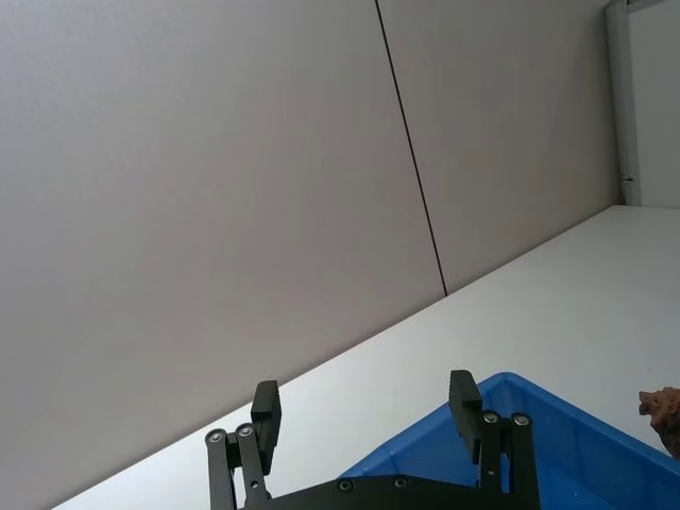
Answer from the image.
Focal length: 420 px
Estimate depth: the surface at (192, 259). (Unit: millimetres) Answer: 466 millimeters, roughly.
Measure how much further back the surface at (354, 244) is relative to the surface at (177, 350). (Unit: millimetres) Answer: Close to 92 millimeters.
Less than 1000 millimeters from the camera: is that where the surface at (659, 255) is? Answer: yep
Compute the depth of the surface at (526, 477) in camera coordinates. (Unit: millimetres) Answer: Its depth is about 125 millimeters.
